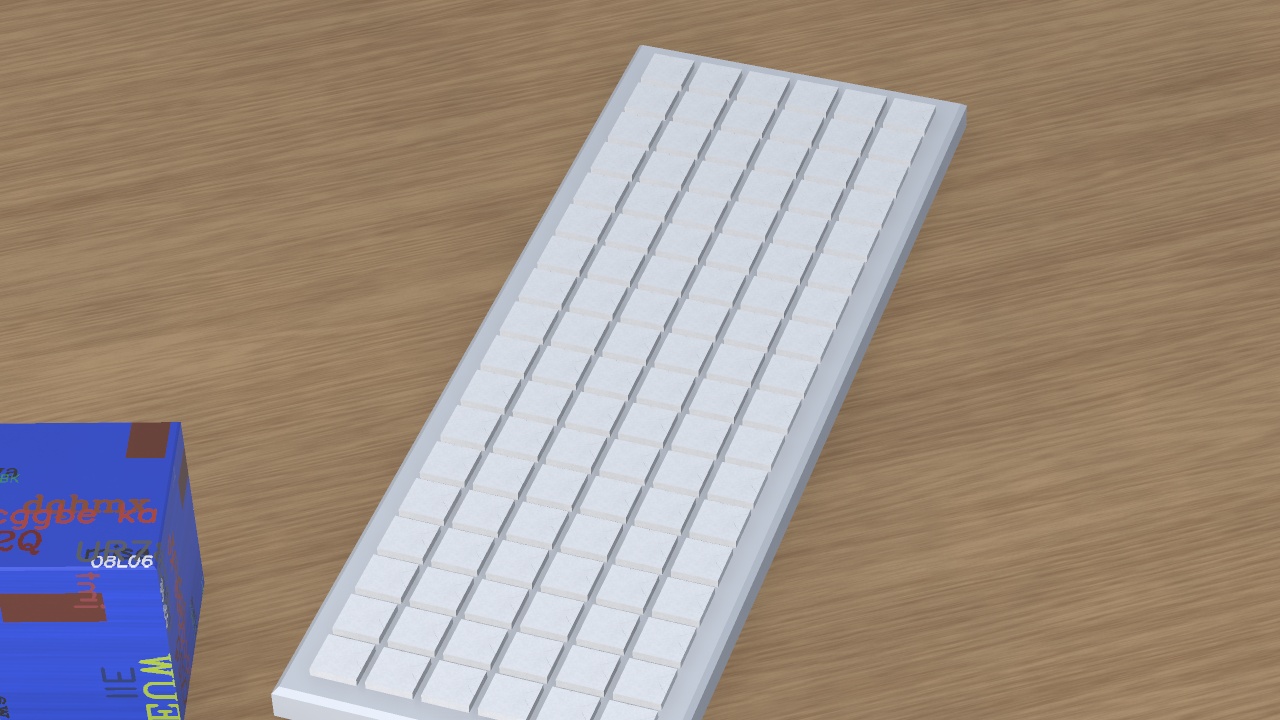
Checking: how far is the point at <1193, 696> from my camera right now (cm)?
116.0
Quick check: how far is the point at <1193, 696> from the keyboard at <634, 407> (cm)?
21.6
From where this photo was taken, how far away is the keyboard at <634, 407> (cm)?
124.4
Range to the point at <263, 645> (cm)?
118.8
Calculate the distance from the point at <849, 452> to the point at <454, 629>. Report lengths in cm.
16.2
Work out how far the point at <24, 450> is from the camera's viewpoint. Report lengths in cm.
115.2
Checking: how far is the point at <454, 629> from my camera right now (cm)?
117.1
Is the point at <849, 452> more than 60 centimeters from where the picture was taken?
Yes
